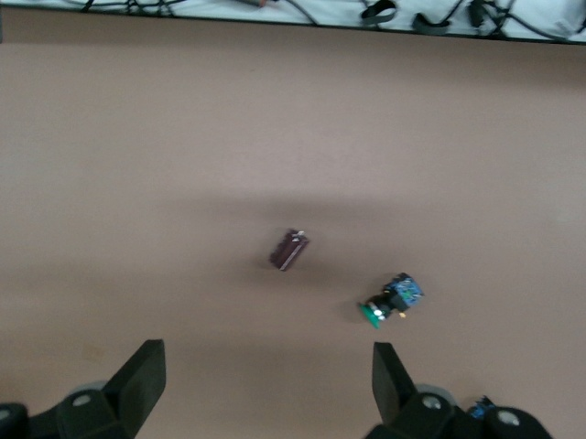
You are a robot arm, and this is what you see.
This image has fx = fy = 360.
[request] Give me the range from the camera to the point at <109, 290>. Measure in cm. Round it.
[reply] about 49 centimetres
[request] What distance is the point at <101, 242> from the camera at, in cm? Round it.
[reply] about 48 centimetres
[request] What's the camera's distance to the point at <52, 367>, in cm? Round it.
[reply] about 50 centimetres
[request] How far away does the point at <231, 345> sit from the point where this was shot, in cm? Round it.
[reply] about 49 centimetres
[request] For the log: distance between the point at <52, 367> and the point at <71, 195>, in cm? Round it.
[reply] about 25 centimetres
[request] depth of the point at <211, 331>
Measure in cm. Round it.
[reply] about 49 centimetres
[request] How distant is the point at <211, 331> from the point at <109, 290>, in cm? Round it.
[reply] about 15 centimetres
